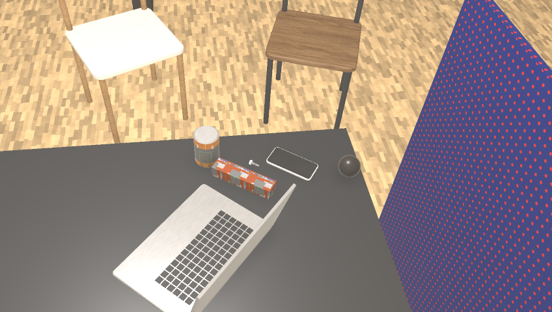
What's the as-the-crow-flies distance from the phone at column 292, row 164 to the surface at column 519, row 181 (meters)? -> 0.62 m
At what distance from the camera does the box at column 243, row 178 appear (meters)? -> 1.42 m
When you look at this photo, can you tell me which of the two, the can at column 206, row 145 or the surface at column 94, row 62, is positioned farther away from the camera that took it? -> the surface at column 94, row 62
From the camera, how far is the ball at column 349, row 166 (meters)? -> 1.45 m
Looking at this photo, what's the depth of the phone at column 292, row 164 (meters)? -> 1.50 m
So is the surface at column 519, row 181 further from the camera than 2 m, would you say? -> no
How much distance separates the camera from the surface at column 80, row 120 (meters)? -> 2.59 m
